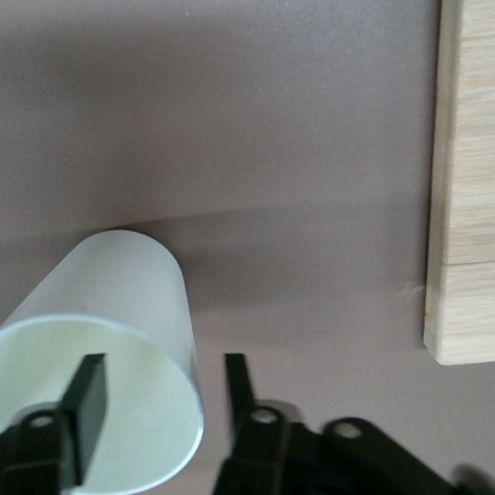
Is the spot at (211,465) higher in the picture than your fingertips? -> nope
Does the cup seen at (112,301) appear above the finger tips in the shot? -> yep
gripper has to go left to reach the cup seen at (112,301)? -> yep
